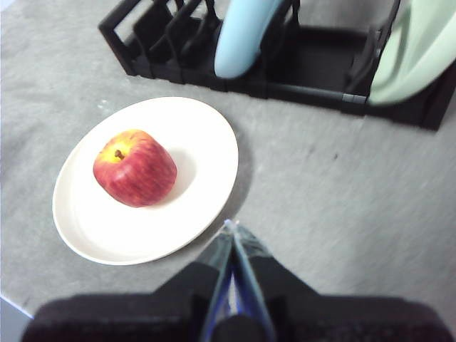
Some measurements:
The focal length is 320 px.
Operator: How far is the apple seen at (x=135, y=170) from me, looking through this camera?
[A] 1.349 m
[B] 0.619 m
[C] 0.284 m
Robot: [C]
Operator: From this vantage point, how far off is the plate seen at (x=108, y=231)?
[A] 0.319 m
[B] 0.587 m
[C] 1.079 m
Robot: [A]
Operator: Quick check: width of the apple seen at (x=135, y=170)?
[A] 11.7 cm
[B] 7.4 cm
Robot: [B]
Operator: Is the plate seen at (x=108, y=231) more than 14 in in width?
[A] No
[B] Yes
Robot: [A]
